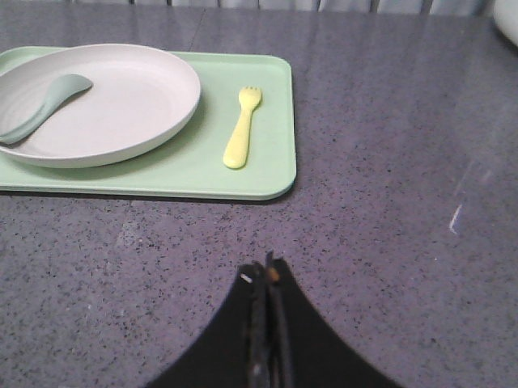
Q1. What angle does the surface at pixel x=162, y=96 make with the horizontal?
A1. 3°

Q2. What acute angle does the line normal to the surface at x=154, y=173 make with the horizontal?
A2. 90°

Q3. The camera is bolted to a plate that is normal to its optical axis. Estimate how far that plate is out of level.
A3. 46°

